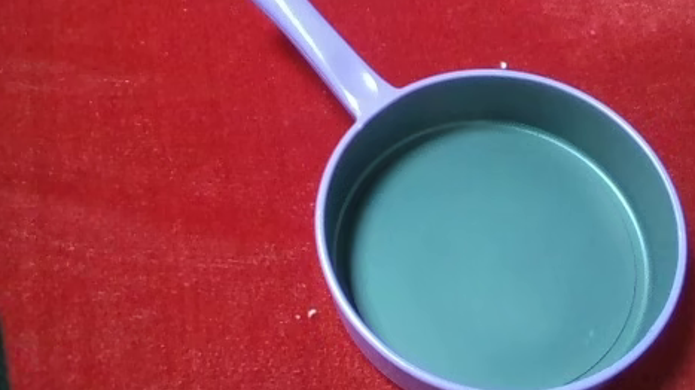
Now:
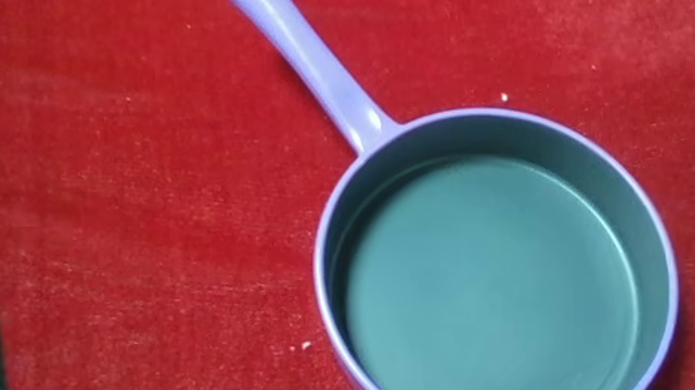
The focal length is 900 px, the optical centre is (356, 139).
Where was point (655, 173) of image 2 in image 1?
[659, 132]
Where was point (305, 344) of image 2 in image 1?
[311, 312]
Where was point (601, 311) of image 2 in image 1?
[611, 268]
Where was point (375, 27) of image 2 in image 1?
[372, 3]
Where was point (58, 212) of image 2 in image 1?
[60, 192]
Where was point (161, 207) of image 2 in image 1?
[162, 184]
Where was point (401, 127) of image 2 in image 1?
[398, 90]
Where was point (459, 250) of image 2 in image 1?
[463, 214]
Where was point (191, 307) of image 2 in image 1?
[195, 280]
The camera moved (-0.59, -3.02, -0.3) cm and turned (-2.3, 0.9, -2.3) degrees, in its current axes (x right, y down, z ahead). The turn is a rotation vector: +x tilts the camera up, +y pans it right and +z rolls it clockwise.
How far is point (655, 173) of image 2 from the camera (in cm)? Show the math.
Match in image 1: (659, 132)
Lens distortion: small
With the camera's turn undone = (659, 132) rotated by (2.3, -0.9, 2.3) degrees = (644, 108)
Disparity in y = 108 - 173 = -65 px
Pixels from centre = 108 - 139 = -31 px
Depth = (focal length × move down - pixels from centre × move ahead) / disparity = (900 × (-3.02) - (-31) × (-0.3)) / (-65) = (-2718 - 9.3) / (-65) = -2727.3 / (-65) = 42.0 cm
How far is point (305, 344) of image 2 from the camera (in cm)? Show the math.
Match in image 1: (311, 312)
Lens distortion: small
With the camera's turn undone = (311, 312) rotated by (2.3, -0.9, 2.3) degrees = (291, 273)
Disparity in y = 273 - 344 = -71 px
Pixels from centre = 273 - 139 = 134 px
Depth = (focal length × move down - pixels from centre × move ahead) / disparity = (900 × (-3.02) - 134 × (-0.3)) / (-71) = (-2718 - (-40.2)) / (-71) = -2677.8 / (-71) = 37.7 cm
